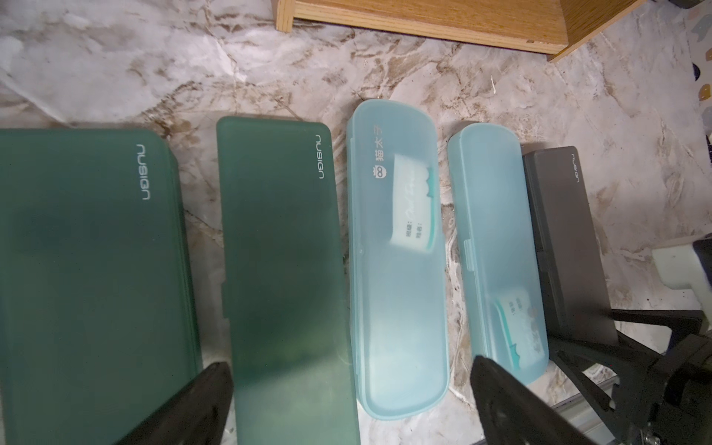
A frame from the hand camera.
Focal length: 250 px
The spot at pixel (452, 222) lies at roughly 22.3 cm from the camera.
The distance separating the spot at pixel (197, 76) and the spot at pixel (214, 188) is roughly 6.9 cm.
When the spot at pixel (336, 75) and the spot at pixel (197, 76) are compared by camera distance, the farther is the spot at pixel (336, 75).
